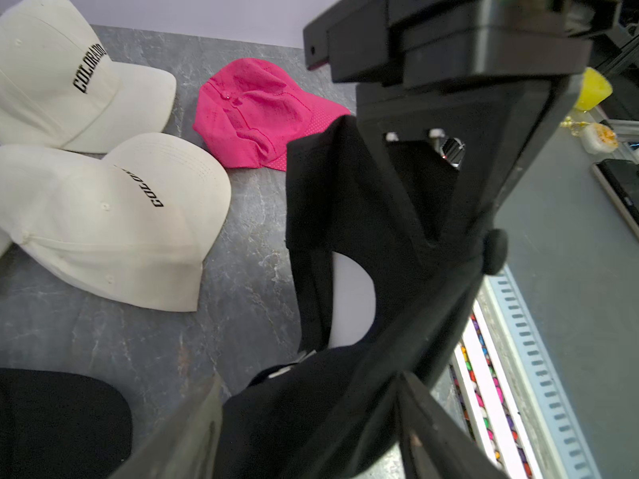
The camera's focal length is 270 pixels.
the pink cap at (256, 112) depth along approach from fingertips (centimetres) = 38
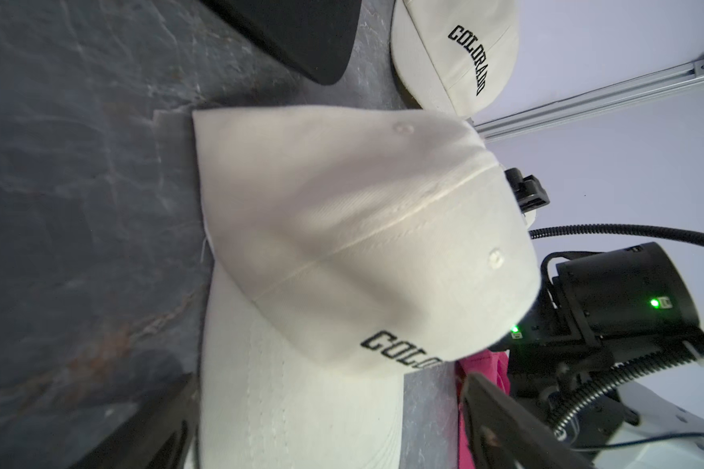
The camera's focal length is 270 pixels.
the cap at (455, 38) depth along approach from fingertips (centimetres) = 27
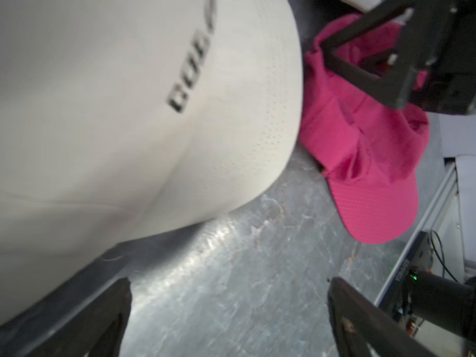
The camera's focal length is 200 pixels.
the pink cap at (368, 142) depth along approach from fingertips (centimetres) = 14
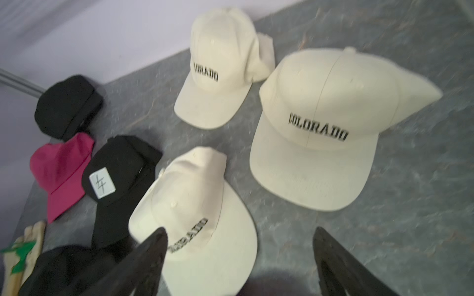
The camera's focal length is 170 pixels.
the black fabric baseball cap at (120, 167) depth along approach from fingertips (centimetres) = 23
